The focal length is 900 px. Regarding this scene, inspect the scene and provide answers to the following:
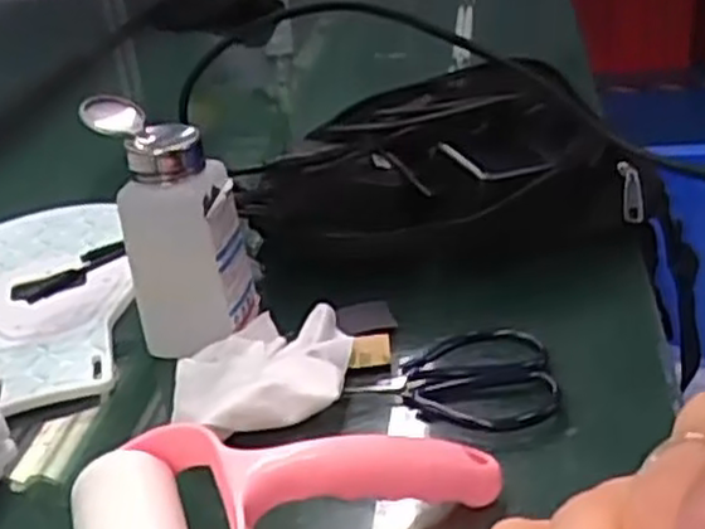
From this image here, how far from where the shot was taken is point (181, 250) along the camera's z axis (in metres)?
0.49

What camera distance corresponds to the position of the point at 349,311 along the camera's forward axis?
0.55m

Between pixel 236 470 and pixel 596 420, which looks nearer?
pixel 236 470

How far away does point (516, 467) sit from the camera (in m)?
0.42

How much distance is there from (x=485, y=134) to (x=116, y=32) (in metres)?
0.95

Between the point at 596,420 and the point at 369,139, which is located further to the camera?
the point at 369,139

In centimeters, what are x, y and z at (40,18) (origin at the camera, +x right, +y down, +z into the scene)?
(-48.6, -38.4, 142.8)

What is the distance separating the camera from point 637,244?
594 mm

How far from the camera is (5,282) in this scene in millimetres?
625

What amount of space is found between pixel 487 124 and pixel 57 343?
30.3cm

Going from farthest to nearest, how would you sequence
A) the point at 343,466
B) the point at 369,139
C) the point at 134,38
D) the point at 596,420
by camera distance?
the point at 134,38 > the point at 369,139 > the point at 596,420 > the point at 343,466

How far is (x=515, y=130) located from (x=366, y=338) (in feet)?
0.60

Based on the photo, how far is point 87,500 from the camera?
14.59 inches

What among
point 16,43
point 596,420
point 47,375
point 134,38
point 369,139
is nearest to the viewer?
point 596,420

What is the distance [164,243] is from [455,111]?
212 millimetres

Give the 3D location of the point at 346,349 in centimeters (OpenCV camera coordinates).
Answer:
(-0.3, 4.7, 49.6)

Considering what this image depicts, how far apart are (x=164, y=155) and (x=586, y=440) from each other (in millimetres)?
256

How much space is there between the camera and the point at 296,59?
160.5 cm

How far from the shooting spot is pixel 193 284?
0.50m

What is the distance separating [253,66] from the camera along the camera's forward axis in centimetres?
136.6

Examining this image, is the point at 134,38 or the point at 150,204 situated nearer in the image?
the point at 150,204

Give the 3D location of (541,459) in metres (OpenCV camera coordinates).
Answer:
(0.089, 0.092, 0.422)

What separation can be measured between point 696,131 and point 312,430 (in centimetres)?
251.8
